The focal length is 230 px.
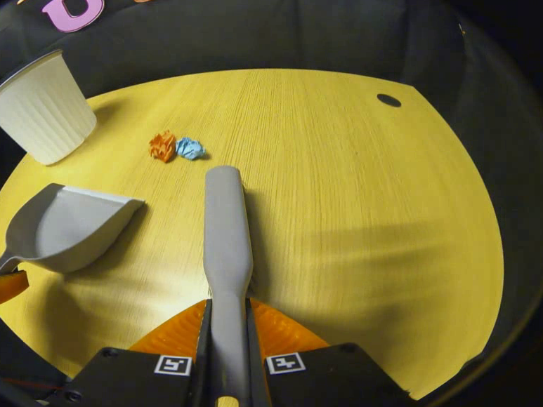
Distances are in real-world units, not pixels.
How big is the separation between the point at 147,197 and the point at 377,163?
1.018 ft

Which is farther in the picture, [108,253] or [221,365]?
[108,253]

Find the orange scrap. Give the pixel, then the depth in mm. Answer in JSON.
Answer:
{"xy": [162, 146], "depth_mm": 282}

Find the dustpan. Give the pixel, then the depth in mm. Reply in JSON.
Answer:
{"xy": [67, 228], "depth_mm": 219}

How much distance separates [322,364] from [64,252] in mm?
241

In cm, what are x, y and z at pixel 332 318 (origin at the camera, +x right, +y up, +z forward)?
(6.1, -11.5, 17.4)

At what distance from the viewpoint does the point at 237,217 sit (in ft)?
0.562

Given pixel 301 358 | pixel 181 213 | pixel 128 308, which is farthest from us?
pixel 181 213

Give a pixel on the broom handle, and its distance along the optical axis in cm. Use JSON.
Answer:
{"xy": [225, 229], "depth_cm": 16.1}

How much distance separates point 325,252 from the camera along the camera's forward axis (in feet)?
0.701

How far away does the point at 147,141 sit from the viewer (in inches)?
12.56

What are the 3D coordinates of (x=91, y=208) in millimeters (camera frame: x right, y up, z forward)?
(-248, -6, 240)

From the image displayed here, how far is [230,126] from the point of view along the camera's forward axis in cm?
33.0

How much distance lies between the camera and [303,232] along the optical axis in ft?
0.744

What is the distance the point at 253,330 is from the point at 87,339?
0.680 ft

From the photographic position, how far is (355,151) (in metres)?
0.296

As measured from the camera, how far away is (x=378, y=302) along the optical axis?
0.182 meters

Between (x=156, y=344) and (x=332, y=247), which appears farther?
(x=332, y=247)

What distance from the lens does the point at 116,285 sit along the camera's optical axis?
0.181 m

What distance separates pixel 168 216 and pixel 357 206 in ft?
0.709
